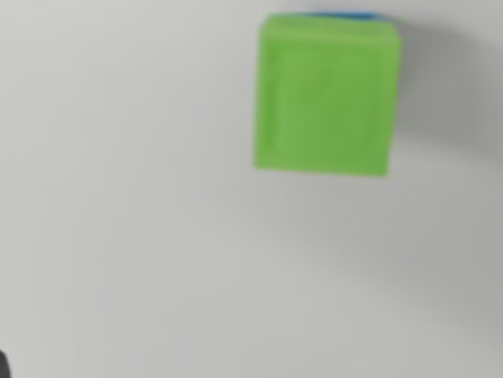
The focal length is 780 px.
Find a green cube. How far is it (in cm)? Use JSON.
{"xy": [328, 70], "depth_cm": 29.7}
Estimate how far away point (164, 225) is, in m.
0.424
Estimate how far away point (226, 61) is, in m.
0.401
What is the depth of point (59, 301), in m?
0.436
